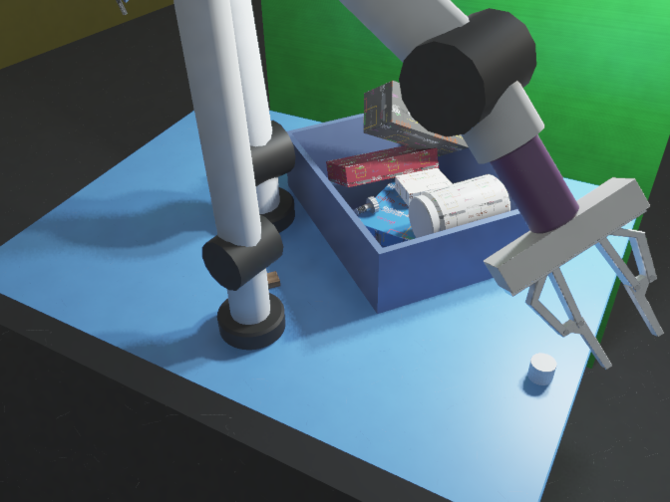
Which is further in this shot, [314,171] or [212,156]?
[314,171]

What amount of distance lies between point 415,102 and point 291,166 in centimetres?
63.9

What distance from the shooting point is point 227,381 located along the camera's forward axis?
0.948 metres

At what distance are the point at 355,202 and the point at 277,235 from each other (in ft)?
1.231

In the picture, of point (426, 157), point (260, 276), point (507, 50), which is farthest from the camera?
point (426, 157)

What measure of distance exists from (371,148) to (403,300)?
412mm

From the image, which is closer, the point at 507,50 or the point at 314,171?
the point at 507,50

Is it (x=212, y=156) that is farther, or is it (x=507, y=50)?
(x=212, y=156)

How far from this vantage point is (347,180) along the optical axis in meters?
1.175

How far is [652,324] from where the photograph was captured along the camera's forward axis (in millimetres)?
602

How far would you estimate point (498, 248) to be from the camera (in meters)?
1.075

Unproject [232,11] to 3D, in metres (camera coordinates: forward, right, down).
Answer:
(1.004, -0.153, -0.360)

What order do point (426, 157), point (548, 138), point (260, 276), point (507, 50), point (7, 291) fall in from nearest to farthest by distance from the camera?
1. point (507, 50)
2. point (260, 276)
3. point (7, 291)
4. point (426, 157)
5. point (548, 138)

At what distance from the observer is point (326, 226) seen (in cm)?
117.4

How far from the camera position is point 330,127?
50.69 inches

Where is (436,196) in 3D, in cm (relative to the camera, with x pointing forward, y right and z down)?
(103.9, 15.4, -8.3)

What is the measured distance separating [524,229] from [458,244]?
0.121 meters

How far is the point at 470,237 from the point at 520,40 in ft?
1.679

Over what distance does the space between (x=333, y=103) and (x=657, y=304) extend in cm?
117.4

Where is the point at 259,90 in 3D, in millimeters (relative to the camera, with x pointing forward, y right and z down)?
(1087, -122, -261)

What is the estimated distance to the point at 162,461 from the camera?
15.79 inches

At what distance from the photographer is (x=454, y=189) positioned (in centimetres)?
105.2

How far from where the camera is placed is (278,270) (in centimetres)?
113.6
